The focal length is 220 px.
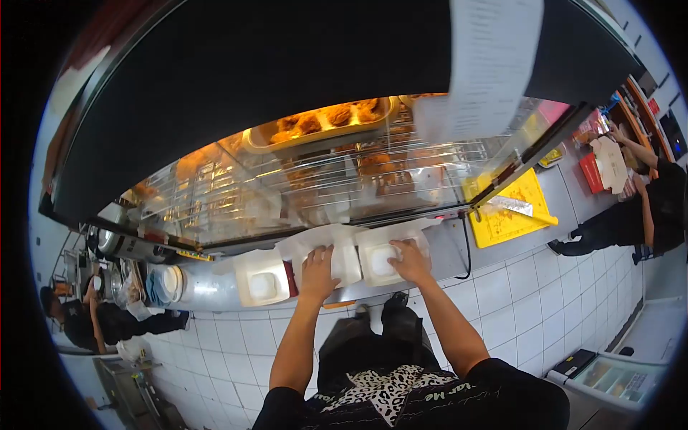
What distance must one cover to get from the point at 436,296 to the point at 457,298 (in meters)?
1.120

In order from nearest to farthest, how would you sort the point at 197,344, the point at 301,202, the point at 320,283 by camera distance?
the point at 320,283
the point at 301,202
the point at 197,344

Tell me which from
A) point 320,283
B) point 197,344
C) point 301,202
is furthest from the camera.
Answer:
point 197,344

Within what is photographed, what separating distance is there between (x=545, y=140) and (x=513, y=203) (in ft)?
1.528

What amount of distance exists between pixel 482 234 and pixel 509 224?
0.373 ft

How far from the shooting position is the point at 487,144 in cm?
41.0

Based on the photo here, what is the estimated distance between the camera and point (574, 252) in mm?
1317

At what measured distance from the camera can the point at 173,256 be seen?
67.9cm

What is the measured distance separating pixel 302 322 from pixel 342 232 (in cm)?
27.4

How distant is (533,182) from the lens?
0.661 meters

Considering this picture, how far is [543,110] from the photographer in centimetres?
22.8

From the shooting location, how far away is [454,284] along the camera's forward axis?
1398mm

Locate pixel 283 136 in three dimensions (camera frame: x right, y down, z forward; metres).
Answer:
(-0.134, -0.122, 0.317)

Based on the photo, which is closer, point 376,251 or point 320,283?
point 320,283

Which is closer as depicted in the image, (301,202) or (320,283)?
(320,283)

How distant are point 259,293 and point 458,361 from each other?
0.586 metres

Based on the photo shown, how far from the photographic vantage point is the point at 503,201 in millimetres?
640

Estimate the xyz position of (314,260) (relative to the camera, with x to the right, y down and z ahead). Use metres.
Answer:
(-0.140, 0.123, 0.549)

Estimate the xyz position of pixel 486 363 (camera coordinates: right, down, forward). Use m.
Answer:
(0.216, 0.275, 0.289)

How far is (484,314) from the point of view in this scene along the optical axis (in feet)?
4.293

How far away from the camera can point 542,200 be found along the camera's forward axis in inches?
25.13

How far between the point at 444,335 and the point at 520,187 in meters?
0.596
